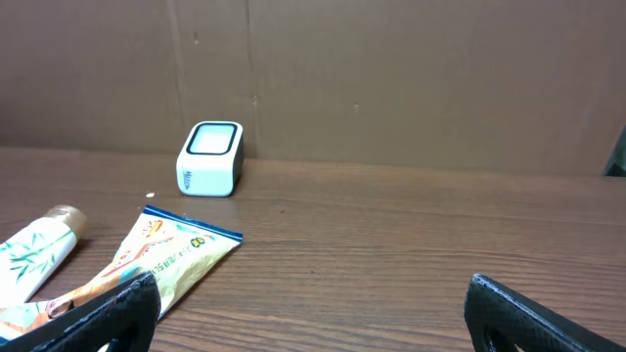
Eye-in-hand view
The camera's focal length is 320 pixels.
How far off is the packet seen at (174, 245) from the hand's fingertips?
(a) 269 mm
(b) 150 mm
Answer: (a) 269 mm
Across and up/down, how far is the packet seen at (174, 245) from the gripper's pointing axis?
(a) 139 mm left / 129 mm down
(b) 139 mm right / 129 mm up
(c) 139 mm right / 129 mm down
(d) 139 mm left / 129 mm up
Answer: (a) 139 mm left / 129 mm down
